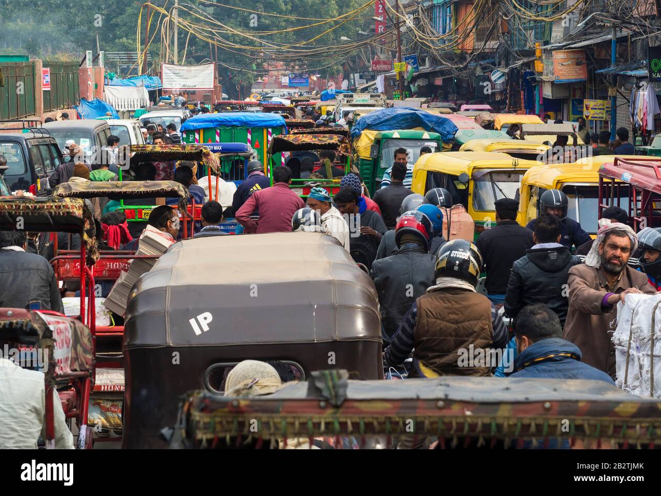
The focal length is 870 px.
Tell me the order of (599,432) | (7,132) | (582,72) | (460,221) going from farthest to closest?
(582,72)
(7,132)
(460,221)
(599,432)

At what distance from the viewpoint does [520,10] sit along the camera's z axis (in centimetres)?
2566

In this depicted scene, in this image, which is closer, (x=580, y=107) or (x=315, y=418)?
(x=315, y=418)

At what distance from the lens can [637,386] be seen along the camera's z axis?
5.27 meters

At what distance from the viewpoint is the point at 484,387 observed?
116 inches

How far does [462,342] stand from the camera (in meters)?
5.18

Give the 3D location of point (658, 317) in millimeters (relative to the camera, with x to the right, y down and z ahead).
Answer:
(1918, 404, 5113)

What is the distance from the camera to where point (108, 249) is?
9.44 m

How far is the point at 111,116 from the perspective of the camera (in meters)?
32.7

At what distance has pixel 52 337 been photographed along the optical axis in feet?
15.5

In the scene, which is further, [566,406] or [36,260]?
[36,260]

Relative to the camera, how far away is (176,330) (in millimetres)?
4896

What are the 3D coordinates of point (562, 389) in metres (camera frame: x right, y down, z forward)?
(0.80, 0.48, 3.00)

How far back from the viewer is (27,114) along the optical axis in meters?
33.9

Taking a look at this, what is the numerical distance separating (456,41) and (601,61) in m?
4.98

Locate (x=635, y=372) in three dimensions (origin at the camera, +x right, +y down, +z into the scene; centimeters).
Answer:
(185, 75, 528)

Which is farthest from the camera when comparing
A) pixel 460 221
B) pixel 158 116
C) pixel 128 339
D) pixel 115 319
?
pixel 158 116

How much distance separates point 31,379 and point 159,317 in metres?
0.94

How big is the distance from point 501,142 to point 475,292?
35.8 feet

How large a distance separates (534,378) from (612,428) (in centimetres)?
53

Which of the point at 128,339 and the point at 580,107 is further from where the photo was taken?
the point at 580,107

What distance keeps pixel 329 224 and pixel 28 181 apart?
814 cm

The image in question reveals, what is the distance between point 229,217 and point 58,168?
311 centimetres
